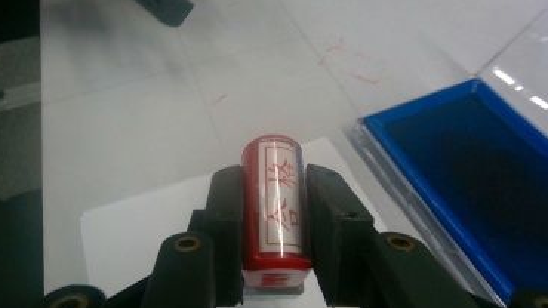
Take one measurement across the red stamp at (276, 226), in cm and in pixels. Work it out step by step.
Actual span ~ 4.7 cm
Opposite edges: (275, 135), (277, 287)
Span in the image = sqrt((277 - 275)**2 + (287 - 135)**2) = 152 px
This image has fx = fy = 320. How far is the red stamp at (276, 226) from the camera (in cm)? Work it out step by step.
Distance from the camera = focal length * actual span / span in the image = 320 * 4.7 / 152 = 9.9 cm
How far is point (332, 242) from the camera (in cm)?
7.5
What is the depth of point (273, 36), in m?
0.25
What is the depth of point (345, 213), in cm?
7.4
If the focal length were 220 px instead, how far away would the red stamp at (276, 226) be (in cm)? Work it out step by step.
Distance from the camera = focal length * actual span / span in the image = 220 * 4.7 / 152 = 6.8 cm
